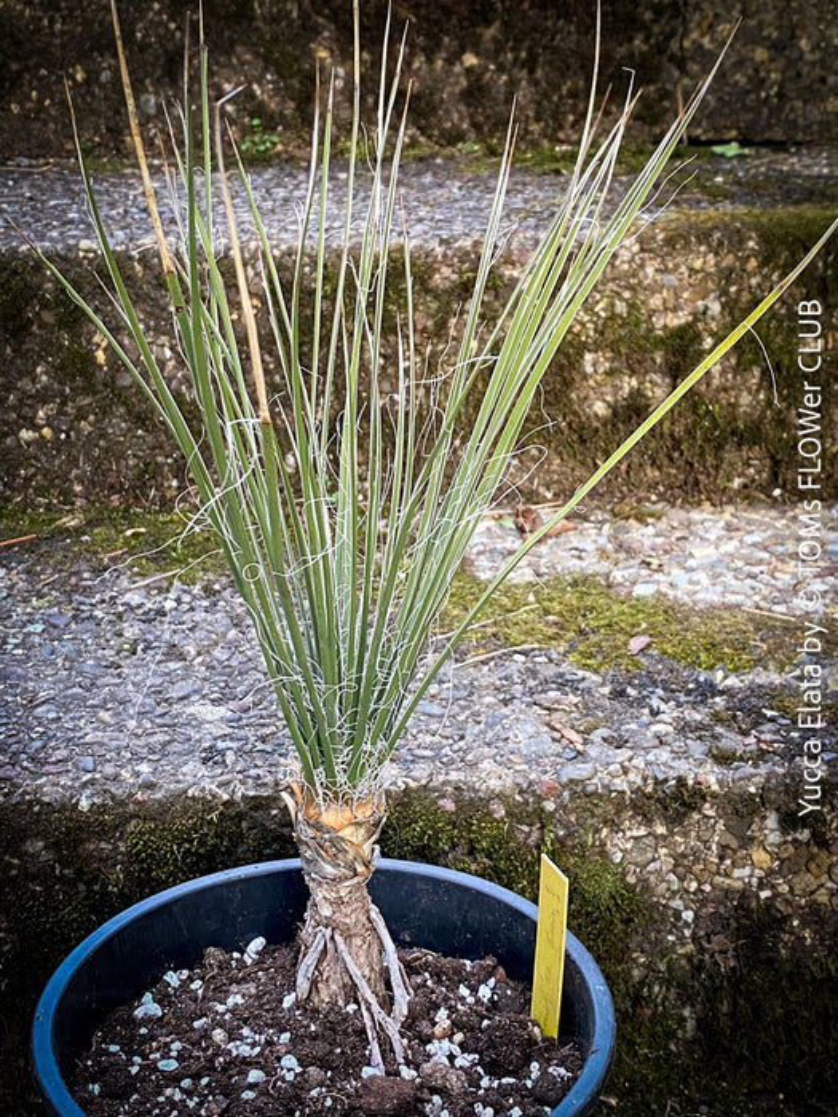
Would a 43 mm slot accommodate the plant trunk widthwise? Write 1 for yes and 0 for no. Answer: 1
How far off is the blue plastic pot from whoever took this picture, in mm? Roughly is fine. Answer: roughly 657 mm
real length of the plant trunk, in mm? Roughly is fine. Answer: roughly 104 mm
